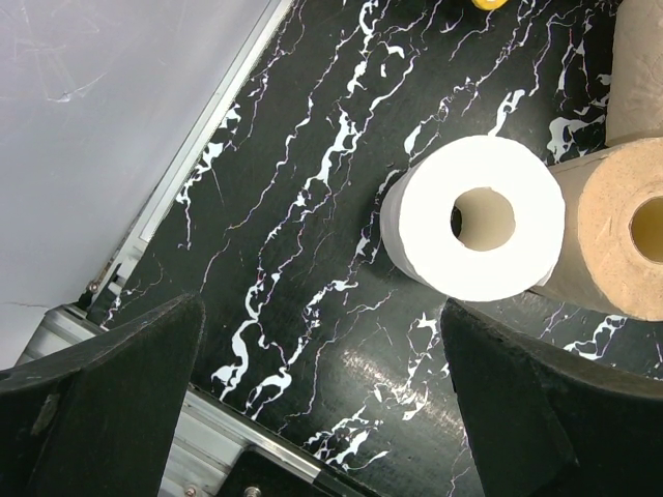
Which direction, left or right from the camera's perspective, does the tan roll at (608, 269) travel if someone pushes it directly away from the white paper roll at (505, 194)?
right
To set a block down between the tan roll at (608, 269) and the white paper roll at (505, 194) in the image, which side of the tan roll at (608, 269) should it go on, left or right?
left
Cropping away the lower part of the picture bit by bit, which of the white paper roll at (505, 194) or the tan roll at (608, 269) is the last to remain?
the white paper roll
